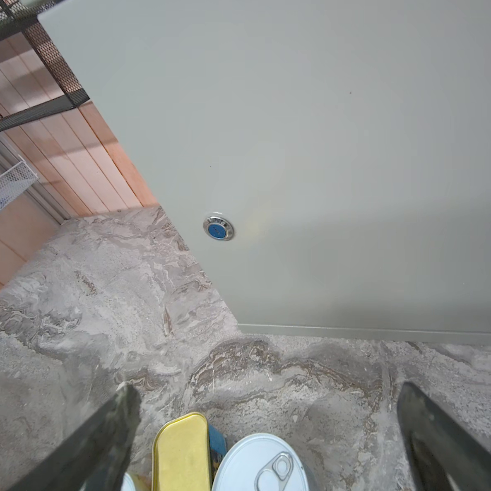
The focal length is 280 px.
| the gold-topped rectangular tin near [181, 453] lateral side vs the fingertips | left |
| the silver-topped can near [261, 466] in-plane fingertip correction | left by 0.00 m; down by 0.15 m |
| tool-frame up/down offset to the gold-topped rectangular tin near [181, 453] | down by 0.18 m |
| jaw tips to the silver-topped can near [261, 466] forward along the tool axis | 0.05 m |
| the gold-topped rectangular tin near [181, 453] along-axis distance ahead of gripper | 0.08 m |
